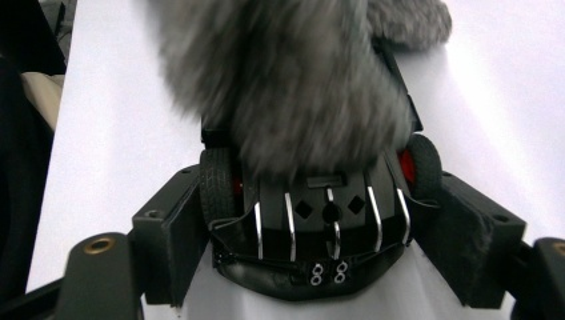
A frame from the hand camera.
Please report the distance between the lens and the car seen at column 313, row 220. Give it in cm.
6.9 centimeters
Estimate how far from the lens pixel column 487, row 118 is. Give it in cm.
13.4 centimeters
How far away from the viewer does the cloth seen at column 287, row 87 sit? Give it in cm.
6.8 centimeters
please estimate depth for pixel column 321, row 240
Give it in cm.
6.9 centimeters
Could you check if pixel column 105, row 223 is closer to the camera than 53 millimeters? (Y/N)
N
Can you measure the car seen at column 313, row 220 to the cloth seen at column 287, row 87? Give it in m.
0.032 meters
